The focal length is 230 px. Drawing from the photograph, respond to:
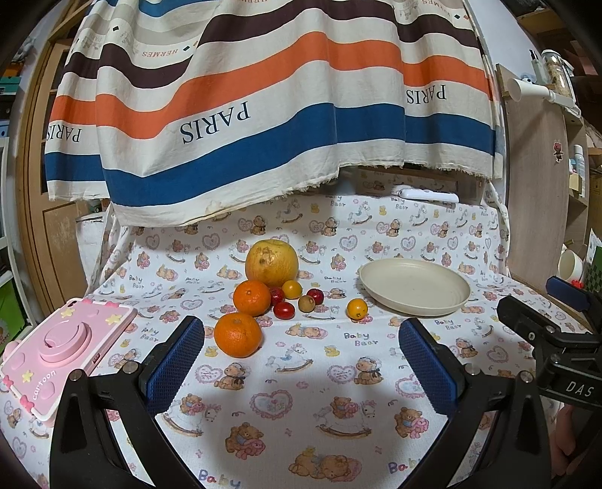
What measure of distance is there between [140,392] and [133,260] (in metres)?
0.443

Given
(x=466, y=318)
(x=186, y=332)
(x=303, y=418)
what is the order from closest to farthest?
1. (x=186, y=332)
2. (x=303, y=418)
3. (x=466, y=318)

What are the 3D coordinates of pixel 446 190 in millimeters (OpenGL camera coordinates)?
(405, 167, -528)

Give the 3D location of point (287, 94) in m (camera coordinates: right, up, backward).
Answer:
(-0.019, 0.241, -0.297)

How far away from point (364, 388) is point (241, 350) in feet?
0.404

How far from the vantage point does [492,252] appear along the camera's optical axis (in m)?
0.457

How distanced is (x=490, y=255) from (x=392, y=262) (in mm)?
323

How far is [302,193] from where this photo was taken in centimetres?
42.0

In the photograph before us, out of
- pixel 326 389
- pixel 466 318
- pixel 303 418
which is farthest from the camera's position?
pixel 466 318

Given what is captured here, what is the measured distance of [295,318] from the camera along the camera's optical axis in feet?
0.968

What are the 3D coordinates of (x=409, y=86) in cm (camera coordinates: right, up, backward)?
(24.8, 37.1, -37.8)

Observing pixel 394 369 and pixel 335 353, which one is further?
pixel 335 353

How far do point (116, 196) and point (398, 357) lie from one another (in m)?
0.474

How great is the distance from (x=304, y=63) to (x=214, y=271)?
0.395 meters

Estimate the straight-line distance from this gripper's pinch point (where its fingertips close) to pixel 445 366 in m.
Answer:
0.086

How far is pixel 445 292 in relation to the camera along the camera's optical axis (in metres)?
0.335

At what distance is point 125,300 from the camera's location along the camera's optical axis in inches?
12.72

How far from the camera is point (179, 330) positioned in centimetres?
8.7

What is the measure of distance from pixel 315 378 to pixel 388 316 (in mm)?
148

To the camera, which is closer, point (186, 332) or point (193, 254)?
point (186, 332)

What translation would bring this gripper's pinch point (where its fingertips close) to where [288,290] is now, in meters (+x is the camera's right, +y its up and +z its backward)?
(-0.016, -0.023, -0.203)

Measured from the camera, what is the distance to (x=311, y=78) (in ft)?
0.874

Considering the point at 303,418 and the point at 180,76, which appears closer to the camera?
the point at 303,418

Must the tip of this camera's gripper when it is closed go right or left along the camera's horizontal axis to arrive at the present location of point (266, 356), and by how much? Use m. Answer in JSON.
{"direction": "left", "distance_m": 0.034}

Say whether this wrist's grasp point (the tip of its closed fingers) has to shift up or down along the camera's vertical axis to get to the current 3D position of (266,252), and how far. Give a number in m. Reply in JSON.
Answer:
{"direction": "up", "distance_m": 0.033}

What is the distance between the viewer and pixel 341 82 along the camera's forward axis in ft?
1.051

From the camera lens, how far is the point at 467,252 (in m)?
0.451
